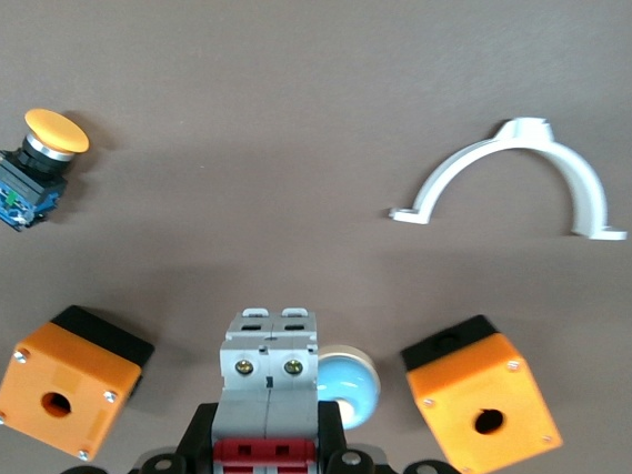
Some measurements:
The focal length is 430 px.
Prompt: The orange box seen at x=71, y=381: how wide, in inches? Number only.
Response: 3.1

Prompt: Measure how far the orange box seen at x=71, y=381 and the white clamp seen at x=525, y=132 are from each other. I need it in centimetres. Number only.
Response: 33.8

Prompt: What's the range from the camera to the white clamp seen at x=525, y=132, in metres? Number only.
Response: 0.269

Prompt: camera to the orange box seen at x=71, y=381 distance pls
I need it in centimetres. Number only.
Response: 28.8

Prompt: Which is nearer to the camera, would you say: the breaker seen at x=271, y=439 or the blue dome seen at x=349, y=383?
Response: breaker

